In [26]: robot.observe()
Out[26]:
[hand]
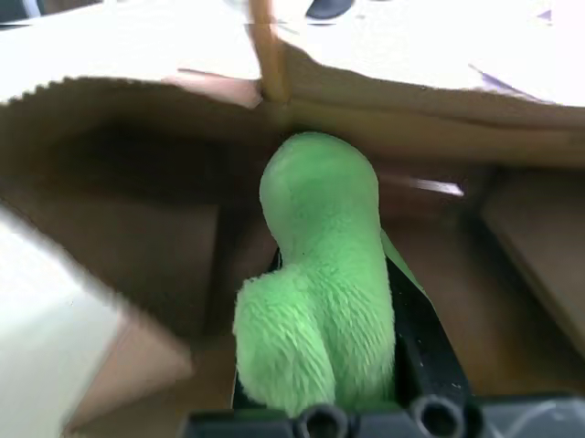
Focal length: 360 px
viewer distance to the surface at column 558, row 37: 0.362 meters
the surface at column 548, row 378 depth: 0.087 meters
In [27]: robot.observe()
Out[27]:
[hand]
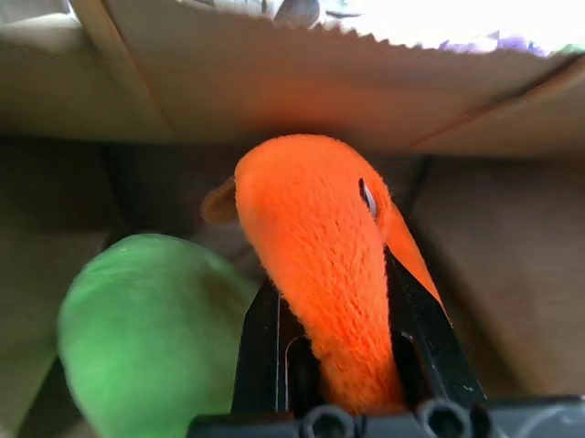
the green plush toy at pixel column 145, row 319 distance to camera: 0.119 meters
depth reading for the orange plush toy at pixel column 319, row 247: 0.063 meters
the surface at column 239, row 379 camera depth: 0.062 meters
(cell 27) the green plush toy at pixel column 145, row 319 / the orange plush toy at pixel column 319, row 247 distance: 0.082 meters
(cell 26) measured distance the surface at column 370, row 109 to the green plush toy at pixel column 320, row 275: 0.034 meters
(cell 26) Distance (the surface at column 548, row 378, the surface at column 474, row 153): 0.058 meters
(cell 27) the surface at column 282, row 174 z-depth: 0.073 meters
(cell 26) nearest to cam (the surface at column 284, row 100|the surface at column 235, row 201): The surface at column 284, row 100
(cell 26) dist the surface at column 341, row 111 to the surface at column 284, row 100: 0.011 meters
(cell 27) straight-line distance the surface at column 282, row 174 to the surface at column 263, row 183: 0.005 meters
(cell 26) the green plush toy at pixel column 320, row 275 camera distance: 0.051 meters
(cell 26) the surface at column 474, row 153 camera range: 0.080 meters
